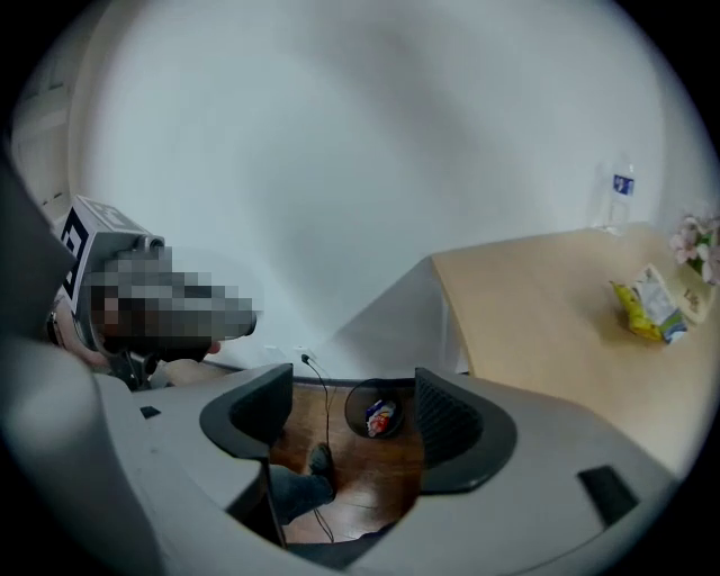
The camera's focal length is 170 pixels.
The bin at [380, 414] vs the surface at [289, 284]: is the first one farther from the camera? Yes.
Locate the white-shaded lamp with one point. No white-shaded lamp visible.
